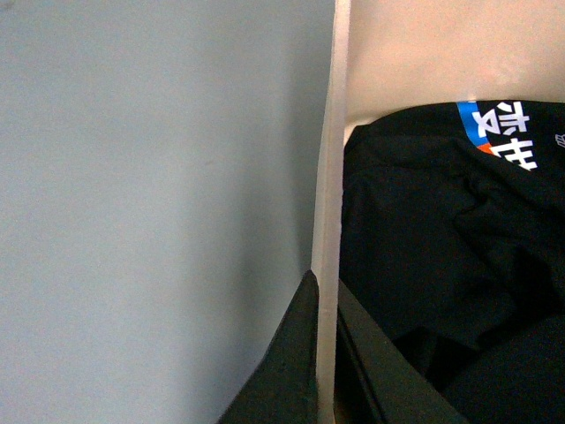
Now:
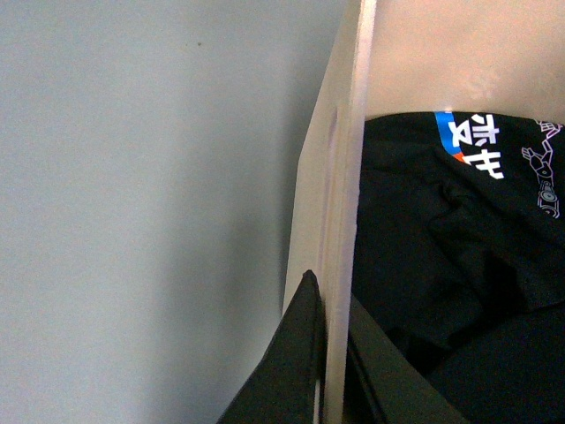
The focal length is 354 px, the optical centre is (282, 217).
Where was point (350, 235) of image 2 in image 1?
moved
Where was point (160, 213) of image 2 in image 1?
[182, 344]
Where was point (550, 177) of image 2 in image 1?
out of view
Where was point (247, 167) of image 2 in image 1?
[264, 293]
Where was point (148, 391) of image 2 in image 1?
out of view
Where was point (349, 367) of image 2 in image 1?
on the gripper
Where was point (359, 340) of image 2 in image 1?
on the gripper
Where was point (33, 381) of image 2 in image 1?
out of view
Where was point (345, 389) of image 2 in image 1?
on the gripper
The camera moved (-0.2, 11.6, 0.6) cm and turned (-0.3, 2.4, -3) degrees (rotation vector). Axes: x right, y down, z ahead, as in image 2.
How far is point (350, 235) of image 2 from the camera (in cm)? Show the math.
In image 1: it moved, so can't triangulate
Estimated depth ≈ 7.4 cm
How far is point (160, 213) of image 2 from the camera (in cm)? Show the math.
In image 1: (182, 344)
Lens distortion: small
Corrected for the turn = (182, 344) rotated by (0.3, -2.4, 3) degrees = (159, 338)
Disparity in y = 338 − 213 = 125 px
Pixels from centre = 338 − 217 = 121 px
Depth = (focal length × move down − pixels from centre × move ahead) ÷ disparity = (354 × 11.6 − 121 × 0.6) ÷ 125 = (4106.4 − 72.6) ÷ 125 = 4033.8 ÷ 125 = 32.3 cm
